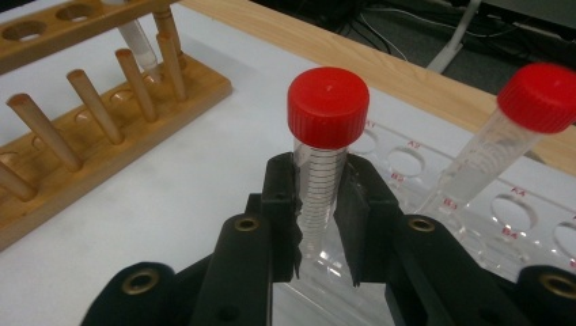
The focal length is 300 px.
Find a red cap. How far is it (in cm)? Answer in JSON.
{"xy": [329, 97], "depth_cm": 5.9}
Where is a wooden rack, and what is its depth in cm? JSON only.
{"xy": [79, 147], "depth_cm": 20.8}
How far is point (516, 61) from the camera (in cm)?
141.9
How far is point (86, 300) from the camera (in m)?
0.163
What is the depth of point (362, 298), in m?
0.165
